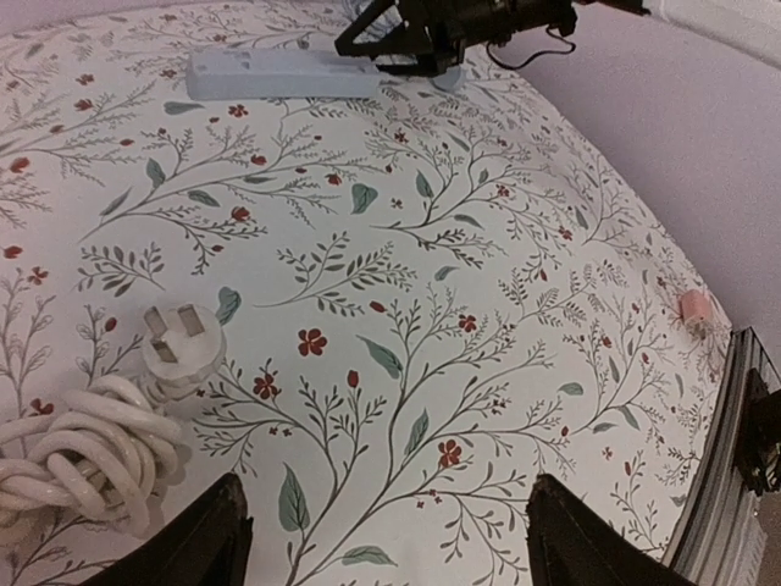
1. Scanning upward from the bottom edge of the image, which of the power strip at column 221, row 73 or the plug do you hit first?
The plug
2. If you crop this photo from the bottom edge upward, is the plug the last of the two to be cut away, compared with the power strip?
No
